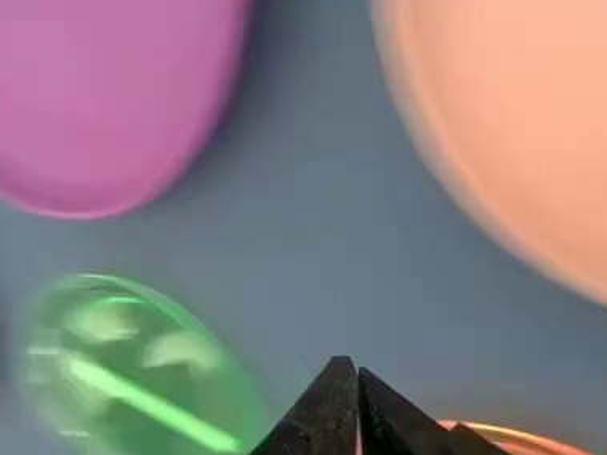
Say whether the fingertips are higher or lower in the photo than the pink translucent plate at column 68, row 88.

lower

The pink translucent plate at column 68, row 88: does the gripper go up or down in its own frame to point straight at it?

up

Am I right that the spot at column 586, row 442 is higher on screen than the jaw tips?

no

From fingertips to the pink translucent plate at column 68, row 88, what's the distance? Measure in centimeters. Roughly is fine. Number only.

18

